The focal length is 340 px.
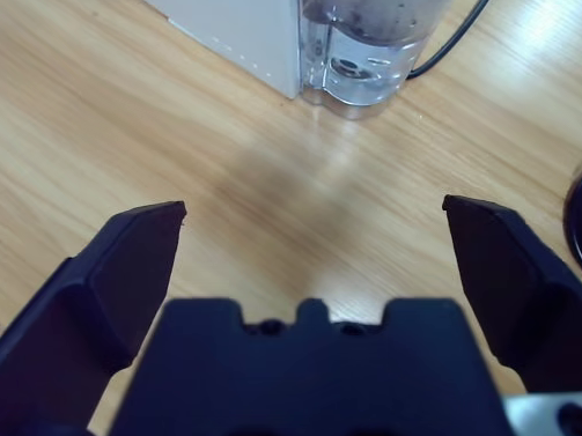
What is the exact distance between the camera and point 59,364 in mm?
72

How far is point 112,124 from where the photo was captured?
0.932 ft

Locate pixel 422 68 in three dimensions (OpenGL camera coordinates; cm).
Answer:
(10.8, 12.2, -27.5)

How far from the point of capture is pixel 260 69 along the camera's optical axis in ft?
0.86

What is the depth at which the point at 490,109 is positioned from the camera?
274 millimetres

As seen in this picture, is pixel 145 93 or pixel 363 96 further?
pixel 145 93

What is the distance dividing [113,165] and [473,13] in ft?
1.05

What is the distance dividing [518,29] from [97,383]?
1.214 ft

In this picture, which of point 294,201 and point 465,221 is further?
point 294,201

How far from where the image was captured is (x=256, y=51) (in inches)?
9.48

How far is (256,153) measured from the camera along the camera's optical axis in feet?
0.91

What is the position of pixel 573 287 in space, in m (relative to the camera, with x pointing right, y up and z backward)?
(0.058, -0.014, -0.067)

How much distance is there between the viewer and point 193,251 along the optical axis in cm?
26.8

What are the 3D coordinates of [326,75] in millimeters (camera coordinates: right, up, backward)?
(24, 96, -231)

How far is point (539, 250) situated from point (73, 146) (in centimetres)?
31.5

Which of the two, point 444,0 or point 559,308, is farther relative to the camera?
point 444,0

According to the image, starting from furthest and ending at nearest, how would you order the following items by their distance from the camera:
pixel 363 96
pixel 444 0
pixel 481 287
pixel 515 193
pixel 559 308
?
1. pixel 515 193
2. pixel 363 96
3. pixel 444 0
4. pixel 481 287
5. pixel 559 308

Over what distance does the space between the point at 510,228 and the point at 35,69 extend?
14.18 inches

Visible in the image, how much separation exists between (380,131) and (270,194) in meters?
0.10

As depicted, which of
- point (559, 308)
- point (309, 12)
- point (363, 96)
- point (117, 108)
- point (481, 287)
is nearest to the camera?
point (559, 308)

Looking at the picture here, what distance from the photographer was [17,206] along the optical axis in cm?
27.8

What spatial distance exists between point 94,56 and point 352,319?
0.30 metres

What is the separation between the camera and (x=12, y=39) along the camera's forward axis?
0.30 m
